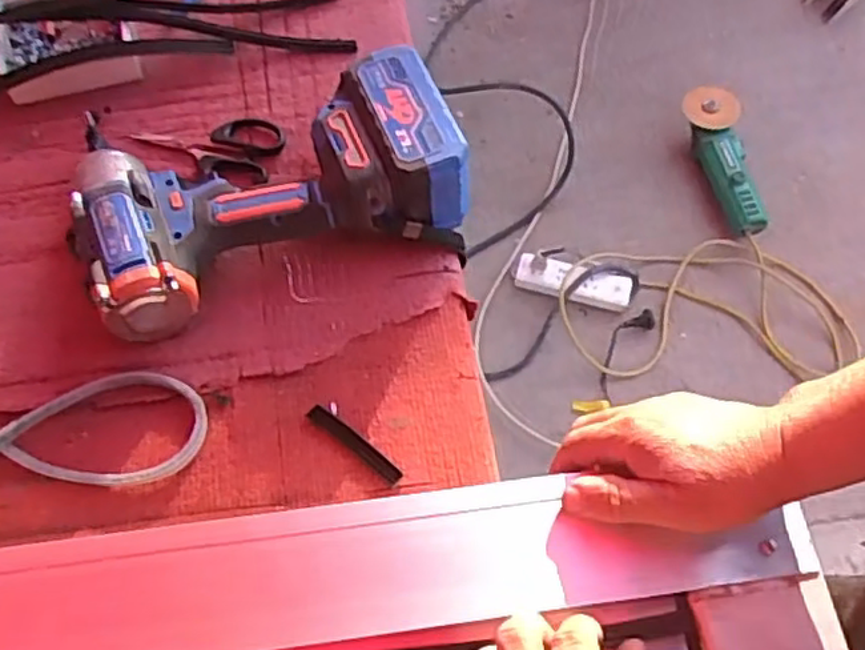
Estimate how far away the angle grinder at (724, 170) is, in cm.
143.0
